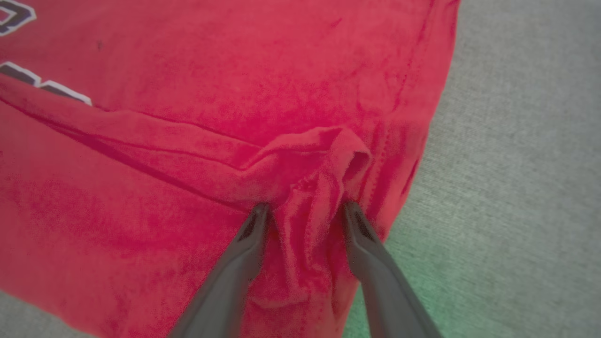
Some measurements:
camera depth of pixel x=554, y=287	9.4 centimetres
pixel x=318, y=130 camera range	10.4 centimetres
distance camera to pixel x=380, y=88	11.3 centimetres
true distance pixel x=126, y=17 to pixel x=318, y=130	12.9 centimetres
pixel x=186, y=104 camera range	11.3 centimetres
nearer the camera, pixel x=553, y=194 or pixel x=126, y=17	Pixel x=553, y=194
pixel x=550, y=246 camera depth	9.8 centimetres
